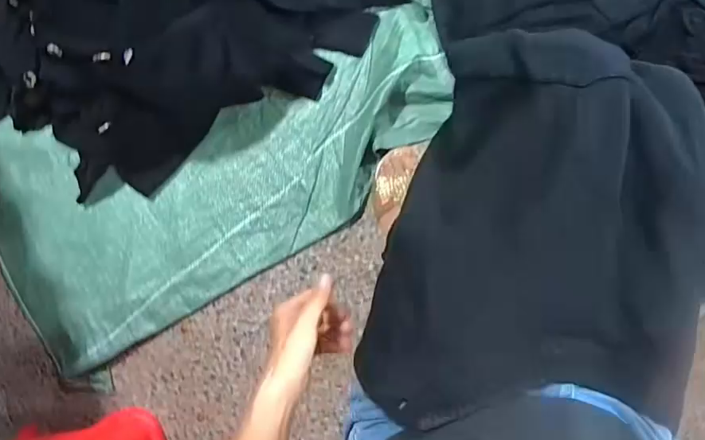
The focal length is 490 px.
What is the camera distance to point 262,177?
2.683ft

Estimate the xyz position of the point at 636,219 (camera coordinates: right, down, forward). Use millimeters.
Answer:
(239, -4, 365)

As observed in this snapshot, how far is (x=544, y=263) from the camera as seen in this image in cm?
36.4

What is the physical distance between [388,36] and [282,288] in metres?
0.455

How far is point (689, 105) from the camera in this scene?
36.5 centimetres

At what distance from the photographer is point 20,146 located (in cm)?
83.9

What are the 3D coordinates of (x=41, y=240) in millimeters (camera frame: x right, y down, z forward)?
(-627, 28, 839)

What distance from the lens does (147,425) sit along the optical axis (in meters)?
0.768

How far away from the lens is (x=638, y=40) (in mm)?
694

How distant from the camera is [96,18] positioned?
55.1cm

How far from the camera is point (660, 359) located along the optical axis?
0.382 meters

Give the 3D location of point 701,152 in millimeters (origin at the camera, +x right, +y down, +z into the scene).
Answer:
(317, -69, 366)

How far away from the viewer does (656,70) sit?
1.221 ft
